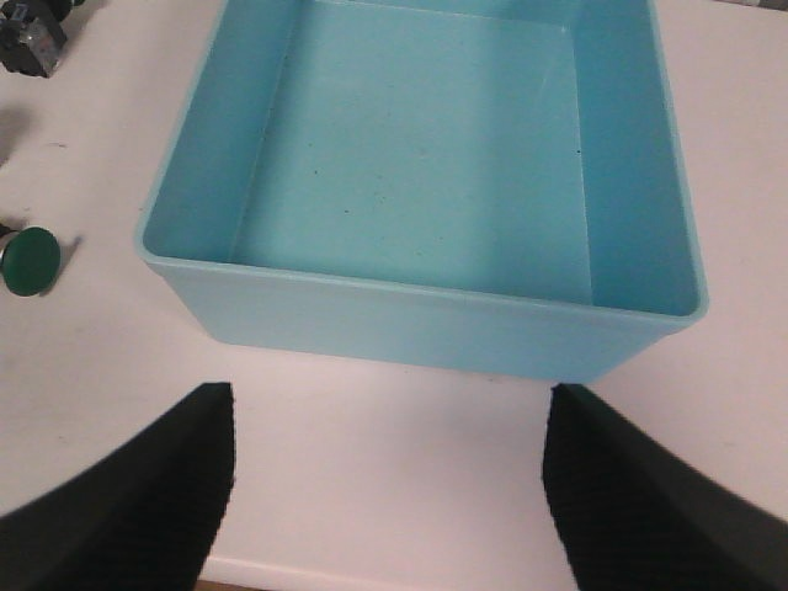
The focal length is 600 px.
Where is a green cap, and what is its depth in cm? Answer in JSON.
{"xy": [31, 257], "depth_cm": 32.7}
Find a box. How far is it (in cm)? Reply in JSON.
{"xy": [441, 184], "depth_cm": 38.9}
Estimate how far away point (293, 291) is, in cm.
25.4
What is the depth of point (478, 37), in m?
0.461
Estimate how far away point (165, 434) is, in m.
0.092
